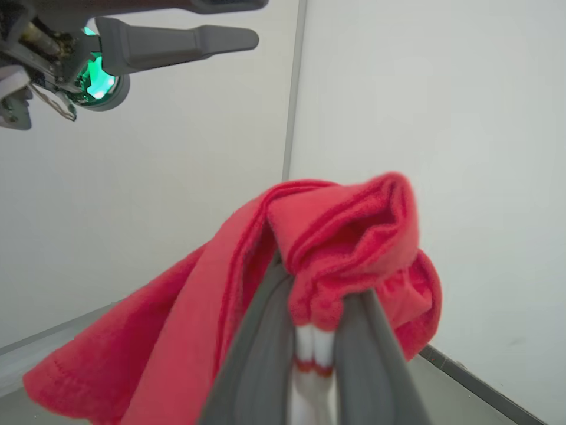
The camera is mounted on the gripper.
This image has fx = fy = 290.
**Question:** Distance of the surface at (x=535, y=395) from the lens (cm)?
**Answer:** around 55.9 cm

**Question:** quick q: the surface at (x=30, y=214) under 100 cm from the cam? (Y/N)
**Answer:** Y

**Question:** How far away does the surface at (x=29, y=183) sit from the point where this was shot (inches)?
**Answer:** around 22.4 in

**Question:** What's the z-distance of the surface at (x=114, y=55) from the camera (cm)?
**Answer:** around 15.4 cm

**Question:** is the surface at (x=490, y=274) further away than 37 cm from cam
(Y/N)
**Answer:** Y

